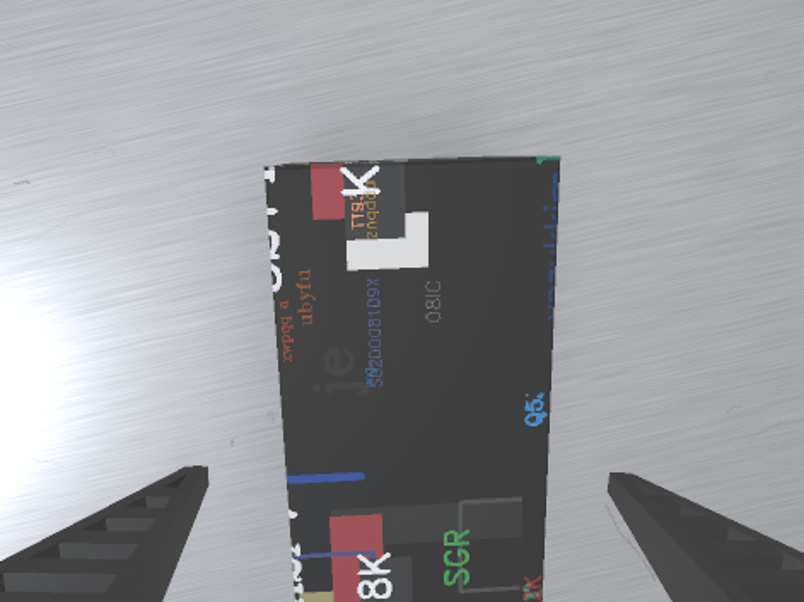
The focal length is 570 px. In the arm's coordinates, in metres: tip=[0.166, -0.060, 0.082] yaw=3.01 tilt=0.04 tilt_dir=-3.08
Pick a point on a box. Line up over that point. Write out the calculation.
Box: at (415, 379)
Where the gripper would land: (402, 447)
Gap right in the image ≈ 0.003 m
Gap up in the image ≈ 0.018 m
Image right, in the arm's axes = (cos(yaw), sin(yaw)) = (cos(3.01), sin(3.01)) = (-0.991, 0.131)
Image up, in the arm's axes = (-sin(yaw), cos(yaw)) = (-0.131, -0.991)
Move = gap right × image right + gap up × image up = 0.003 × (-0.991, 0.131) + 0.018 × (-0.131, -0.991) = (-0.005, -0.017) m
Target = tip + move = (0.166, -0.060) + (-0.005, -0.017) = (0.161, -0.077) m
Distance to move = √((-0.005)² + (-0.017)²) = 0.018 m
Lined up before moving (within 0.02 m)? 0.018 < 0.02, so yes
